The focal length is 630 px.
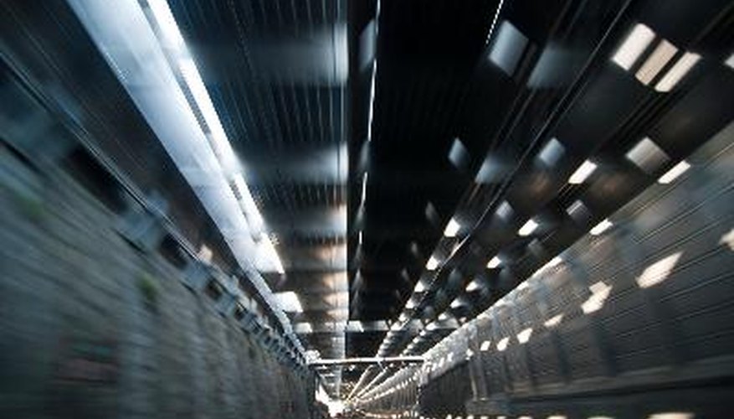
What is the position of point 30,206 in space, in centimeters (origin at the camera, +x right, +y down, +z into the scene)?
(-198, -2, 370)

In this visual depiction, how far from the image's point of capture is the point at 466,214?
14.4 meters

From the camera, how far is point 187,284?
7.76 meters

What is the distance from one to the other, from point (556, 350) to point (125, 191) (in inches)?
438

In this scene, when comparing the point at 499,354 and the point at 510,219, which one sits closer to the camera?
the point at 510,219

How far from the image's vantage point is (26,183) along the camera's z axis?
377cm

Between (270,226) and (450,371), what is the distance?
17105mm

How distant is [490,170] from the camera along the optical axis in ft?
38.1

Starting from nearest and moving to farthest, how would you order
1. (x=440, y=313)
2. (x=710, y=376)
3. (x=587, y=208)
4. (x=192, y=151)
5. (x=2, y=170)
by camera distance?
(x=2, y=170), (x=710, y=376), (x=192, y=151), (x=587, y=208), (x=440, y=313)

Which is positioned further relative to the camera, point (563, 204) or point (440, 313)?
point (440, 313)

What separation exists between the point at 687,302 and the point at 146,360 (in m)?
7.01

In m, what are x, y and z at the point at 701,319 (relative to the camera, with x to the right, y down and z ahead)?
(4.39, 1.44, 8.23)

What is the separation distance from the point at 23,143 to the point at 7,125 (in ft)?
0.49

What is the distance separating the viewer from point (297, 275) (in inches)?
746

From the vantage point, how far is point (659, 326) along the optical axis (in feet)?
30.6

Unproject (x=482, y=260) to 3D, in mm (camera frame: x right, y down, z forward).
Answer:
(3292, 1443, 17906)

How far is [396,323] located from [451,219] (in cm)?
1648

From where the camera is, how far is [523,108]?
913 cm

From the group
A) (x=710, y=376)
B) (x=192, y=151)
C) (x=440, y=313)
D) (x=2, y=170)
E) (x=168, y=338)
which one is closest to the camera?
(x=2, y=170)

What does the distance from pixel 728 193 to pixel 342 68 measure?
4837 mm

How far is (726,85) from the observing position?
8.25m

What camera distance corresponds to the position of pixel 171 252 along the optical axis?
24.3 feet

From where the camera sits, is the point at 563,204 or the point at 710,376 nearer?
the point at 710,376
